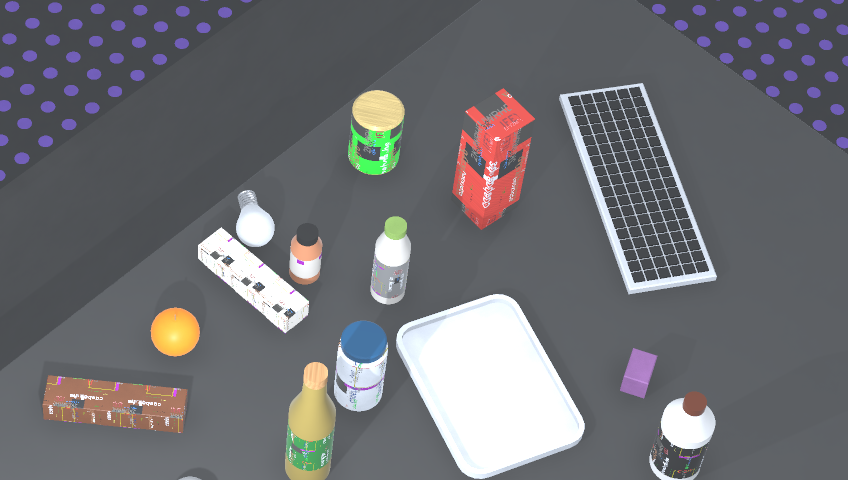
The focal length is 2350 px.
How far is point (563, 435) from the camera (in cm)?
316.0
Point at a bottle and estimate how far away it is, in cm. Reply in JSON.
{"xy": [391, 262], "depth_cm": 318.2}
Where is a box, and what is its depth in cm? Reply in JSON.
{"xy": [492, 158], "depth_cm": 321.9}
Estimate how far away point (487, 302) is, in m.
3.269
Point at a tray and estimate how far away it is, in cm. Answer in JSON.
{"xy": [489, 386], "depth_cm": 319.6}
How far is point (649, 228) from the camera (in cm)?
335.8
